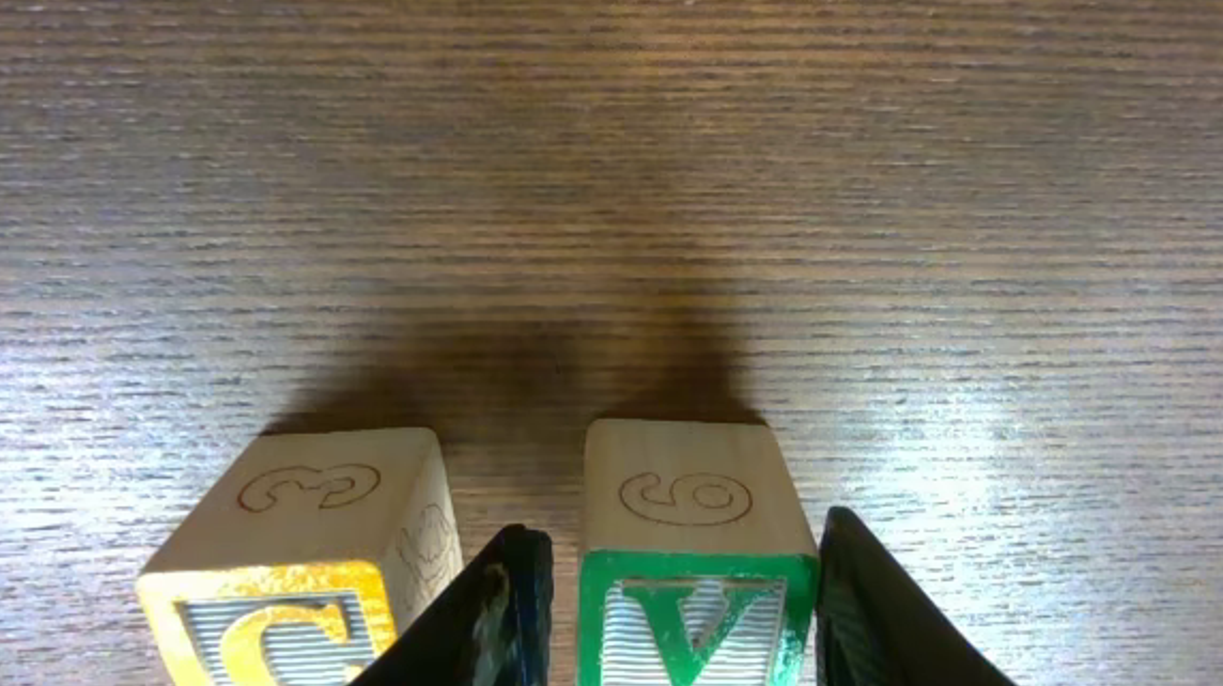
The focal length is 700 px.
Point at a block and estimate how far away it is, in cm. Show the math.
Pixel: (698, 571)
Edge pixels: (583, 558), (818, 567)
Apparent size = sqrt((818 - 583)^2 + (567 - 558)^2) = 235 px
Physical size: about 2.9 cm
Depth = focal length * physical size / apparent size = 700 * 2.9 / 235 = 8.6 cm
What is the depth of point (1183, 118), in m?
0.10
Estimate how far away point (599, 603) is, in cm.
8.6
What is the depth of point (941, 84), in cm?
9.3
